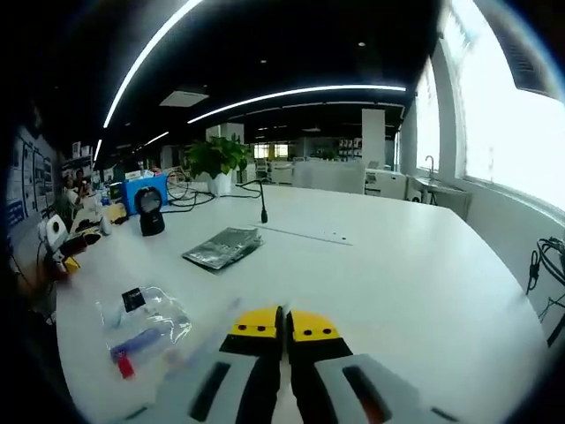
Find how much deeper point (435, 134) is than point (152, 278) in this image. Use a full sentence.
From the viewpoint, point (435, 134) is farther than point (152, 278) by approximately 64.2 inches.
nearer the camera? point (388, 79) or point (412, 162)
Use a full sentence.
Of point (388, 79) and point (412, 162), nearest the camera position is point (388, 79).
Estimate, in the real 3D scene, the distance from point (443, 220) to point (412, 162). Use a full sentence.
Point (443, 220) and point (412, 162) sit about 148.8 inches from each other.
